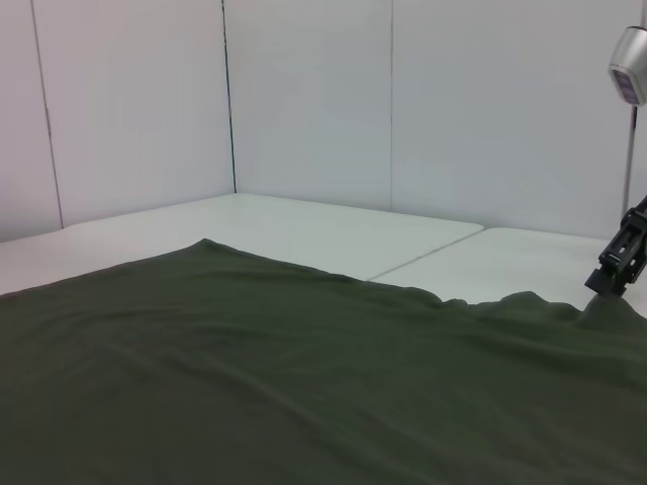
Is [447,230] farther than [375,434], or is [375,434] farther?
[447,230]

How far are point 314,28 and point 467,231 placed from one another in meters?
0.463

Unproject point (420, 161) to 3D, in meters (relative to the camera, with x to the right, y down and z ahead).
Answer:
(0.175, -0.144, 1.040)

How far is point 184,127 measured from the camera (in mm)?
1184

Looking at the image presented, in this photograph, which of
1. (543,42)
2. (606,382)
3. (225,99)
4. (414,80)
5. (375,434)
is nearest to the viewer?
(375,434)

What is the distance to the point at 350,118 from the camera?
43.42 inches

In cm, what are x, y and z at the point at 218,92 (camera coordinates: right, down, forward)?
(-19.4, -30.7, 122.9)

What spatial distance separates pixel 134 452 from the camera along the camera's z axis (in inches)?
15.56

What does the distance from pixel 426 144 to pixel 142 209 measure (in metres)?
0.529

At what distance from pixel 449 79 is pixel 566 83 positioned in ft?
0.586

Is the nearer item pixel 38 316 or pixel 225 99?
pixel 38 316

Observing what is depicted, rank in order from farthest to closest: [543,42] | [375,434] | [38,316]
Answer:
[543,42] → [38,316] → [375,434]

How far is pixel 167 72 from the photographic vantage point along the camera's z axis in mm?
1138

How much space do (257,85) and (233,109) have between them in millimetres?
82

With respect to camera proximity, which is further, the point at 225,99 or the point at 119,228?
the point at 225,99

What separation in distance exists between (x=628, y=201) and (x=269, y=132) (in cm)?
65.7

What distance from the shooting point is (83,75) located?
1.021 m

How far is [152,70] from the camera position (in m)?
1.114

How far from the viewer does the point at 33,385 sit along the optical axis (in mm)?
485

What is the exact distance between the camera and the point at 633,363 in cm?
48.3

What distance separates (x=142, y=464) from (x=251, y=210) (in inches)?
30.23

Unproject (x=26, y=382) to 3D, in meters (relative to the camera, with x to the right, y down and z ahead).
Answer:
(-0.228, 0.108, 0.491)

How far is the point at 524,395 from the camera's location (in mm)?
452
